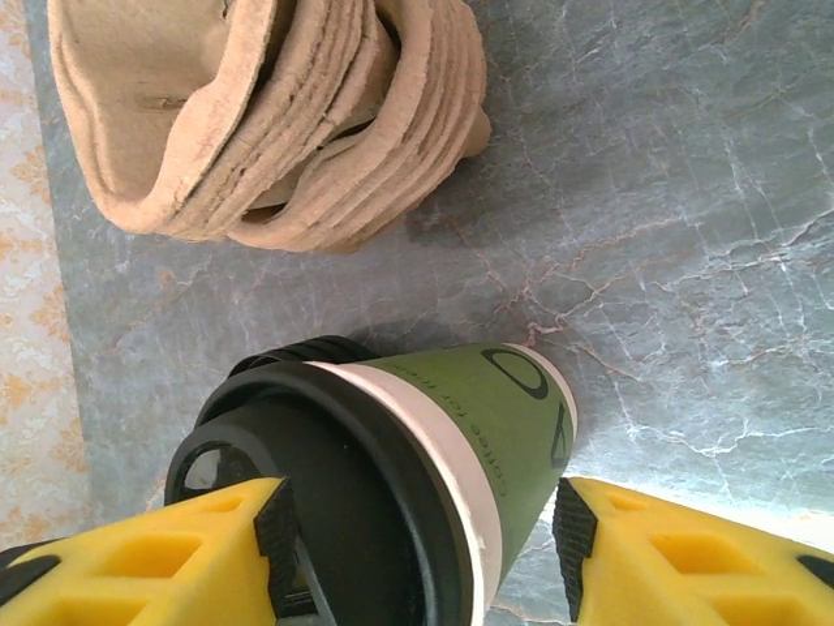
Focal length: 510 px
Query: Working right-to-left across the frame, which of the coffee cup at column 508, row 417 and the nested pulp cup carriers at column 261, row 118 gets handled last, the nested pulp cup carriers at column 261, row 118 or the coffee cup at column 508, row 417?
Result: the nested pulp cup carriers
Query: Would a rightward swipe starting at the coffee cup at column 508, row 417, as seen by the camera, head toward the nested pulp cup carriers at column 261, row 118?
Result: no
